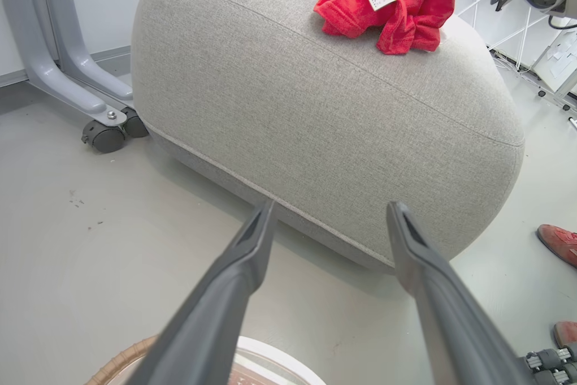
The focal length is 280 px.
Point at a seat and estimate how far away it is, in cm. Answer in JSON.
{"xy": [323, 113], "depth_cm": 31.1}
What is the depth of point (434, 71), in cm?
31.6
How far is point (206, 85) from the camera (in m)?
0.340
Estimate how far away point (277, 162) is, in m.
0.364
